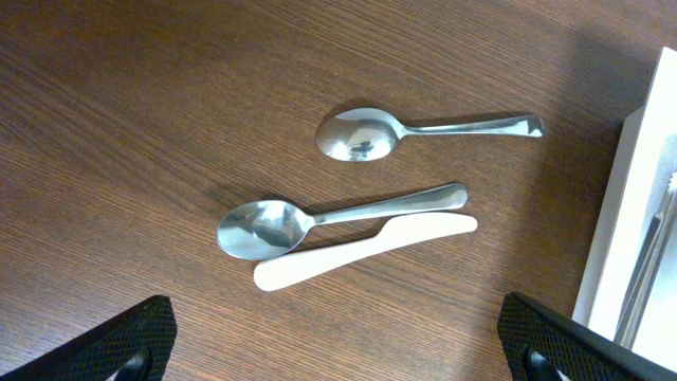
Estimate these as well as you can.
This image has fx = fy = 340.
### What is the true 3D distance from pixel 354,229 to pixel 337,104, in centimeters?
Approx. 10.1 centimeters.

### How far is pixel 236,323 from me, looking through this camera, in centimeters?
Approx. 24.9 centimeters.

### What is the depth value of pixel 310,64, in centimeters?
Approx. 28.1 centimeters.

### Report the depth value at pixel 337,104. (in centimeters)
Approx. 27.8 centimeters.

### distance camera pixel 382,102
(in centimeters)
Approx. 28.2 centimeters.

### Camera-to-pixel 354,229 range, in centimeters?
Approx. 26.5 centimeters.

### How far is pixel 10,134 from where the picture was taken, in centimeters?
Approx. 25.3 centimeters.

